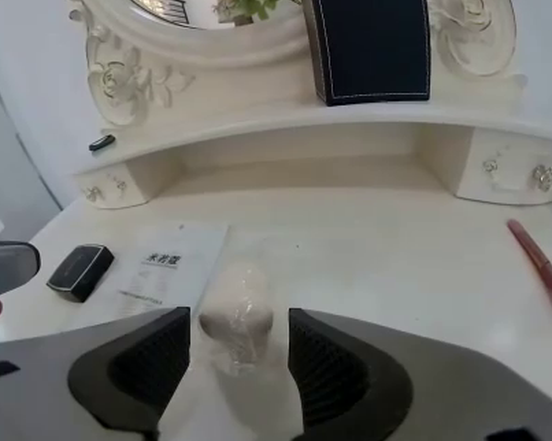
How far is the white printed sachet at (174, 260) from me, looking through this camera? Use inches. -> From the viewpoint of this photo, the white printed sachet at (174, 260) is 6.7 inches away.
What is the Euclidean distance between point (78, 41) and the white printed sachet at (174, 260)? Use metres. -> Taking depth into account, point (78, 41) and the white printed sachet at (174, 260) are 0.494 metres apart.
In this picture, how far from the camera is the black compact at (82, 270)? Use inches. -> The black compact at (82, 270) appears at a camera distance of 5.8 inches.
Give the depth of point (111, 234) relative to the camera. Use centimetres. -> Along the camera's viewing axis, point (111, 234) is 22.2 centimetres out.
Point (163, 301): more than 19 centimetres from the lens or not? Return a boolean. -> false
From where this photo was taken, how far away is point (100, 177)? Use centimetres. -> The distance between the lens and point (100, 177) is 23.4 centimetres.
